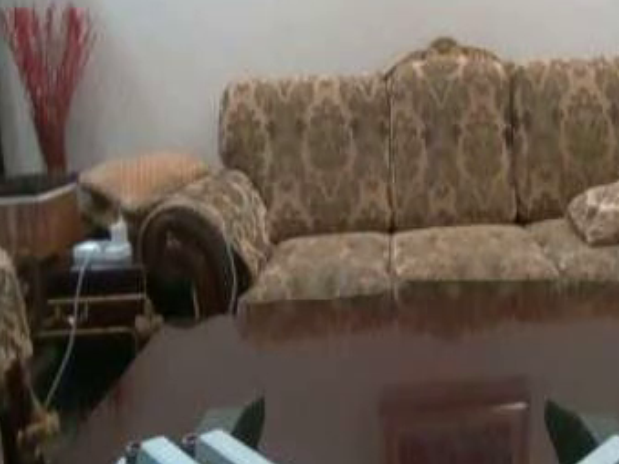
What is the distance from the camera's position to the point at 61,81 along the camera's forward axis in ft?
9.482

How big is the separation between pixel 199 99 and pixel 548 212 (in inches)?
65.87

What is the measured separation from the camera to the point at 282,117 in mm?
2606

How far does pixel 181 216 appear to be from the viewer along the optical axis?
2116mm

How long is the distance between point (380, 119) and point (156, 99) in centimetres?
112.6

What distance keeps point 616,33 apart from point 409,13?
3.211ft

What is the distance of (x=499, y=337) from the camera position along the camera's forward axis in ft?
4.407

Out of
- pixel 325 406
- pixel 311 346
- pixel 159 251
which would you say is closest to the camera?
pixel 325 406

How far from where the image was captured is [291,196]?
2.587m

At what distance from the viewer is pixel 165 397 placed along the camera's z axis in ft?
4.080

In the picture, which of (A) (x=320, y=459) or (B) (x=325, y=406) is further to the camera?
(B) (x=325, y=406)

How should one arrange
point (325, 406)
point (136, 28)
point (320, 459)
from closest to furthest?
point (320, 459), point (325, 406), point (136, 28)

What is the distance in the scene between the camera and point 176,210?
6.946 feet

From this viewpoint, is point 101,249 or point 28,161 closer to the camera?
point 101,249

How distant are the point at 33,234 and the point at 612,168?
228.6 centimetres

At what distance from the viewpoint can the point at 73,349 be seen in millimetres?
2322

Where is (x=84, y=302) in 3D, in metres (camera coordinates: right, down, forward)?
(-0.817, 0.191, 2.289)

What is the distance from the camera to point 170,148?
9.824 ft

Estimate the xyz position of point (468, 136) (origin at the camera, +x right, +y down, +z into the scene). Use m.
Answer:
(0.683, -0.312, 2.499)

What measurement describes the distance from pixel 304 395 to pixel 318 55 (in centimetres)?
186.2

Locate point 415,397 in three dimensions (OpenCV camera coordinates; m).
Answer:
(0.205, 0.238, 1.139)

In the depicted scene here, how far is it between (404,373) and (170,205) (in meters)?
1.152

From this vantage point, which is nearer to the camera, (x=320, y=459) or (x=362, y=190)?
(x=320, y=459)
